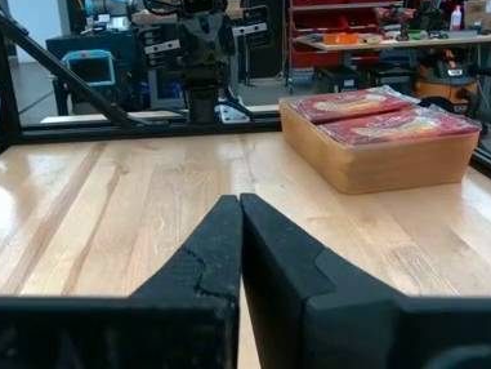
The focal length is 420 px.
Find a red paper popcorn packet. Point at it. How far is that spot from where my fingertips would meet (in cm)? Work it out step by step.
Where the fingertips would meet: pixel (235, 209), depth ≈ 10.9 cm
Red paper popcorn packet: pixel (418, 123), depth ≈ 52.9 cm
Ahead = object depth - fingertip depth = 52.9 - 10.9 = 42.0 cm
Right of the fingertips ≈ 27.5 cm
Down from the fingertips ≈ -3.8 cm
Total distance = sqrt(ahead^2 + right^2 + down^2) = sqrt(42.0^2 + 27.5^2 + (-3.8)^2) = 50.3 cm
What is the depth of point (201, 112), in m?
0.752
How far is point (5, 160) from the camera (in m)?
0.677
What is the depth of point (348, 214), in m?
0.462
